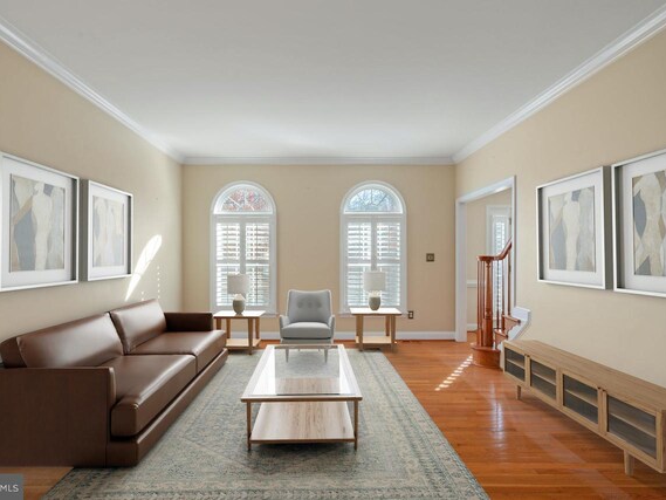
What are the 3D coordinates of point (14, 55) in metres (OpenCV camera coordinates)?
(-2.35, -1.43, 3.14)

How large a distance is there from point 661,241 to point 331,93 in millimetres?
2975

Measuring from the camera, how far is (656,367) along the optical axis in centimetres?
303

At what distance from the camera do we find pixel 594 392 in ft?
10.2

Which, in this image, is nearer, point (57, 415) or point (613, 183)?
point (57, 415)

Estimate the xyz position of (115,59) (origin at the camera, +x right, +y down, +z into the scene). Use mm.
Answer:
(-1789, -1566, 3518)

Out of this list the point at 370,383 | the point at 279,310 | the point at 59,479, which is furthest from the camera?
the point at 279,310

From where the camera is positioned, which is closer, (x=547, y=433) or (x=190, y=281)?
(x=547, y=433)

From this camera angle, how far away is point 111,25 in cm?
299

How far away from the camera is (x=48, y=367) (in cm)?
291

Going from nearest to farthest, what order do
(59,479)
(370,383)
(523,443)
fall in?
(59,479) → (523,443) → (370,383)

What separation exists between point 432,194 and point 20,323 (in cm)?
590

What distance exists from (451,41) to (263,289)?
4871 mm

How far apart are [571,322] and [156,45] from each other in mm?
4207

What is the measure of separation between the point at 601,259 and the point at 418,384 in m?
2.18

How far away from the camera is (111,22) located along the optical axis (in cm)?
296

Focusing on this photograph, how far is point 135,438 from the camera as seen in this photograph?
9.22 ft

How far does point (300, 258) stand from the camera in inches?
282

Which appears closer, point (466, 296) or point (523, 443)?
point (523, 443)

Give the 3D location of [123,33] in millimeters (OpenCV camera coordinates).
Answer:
(-1521, -1570, 3110)

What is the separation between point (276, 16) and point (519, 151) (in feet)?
10.8

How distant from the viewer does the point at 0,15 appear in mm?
2819

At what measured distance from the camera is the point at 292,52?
345 centimetres
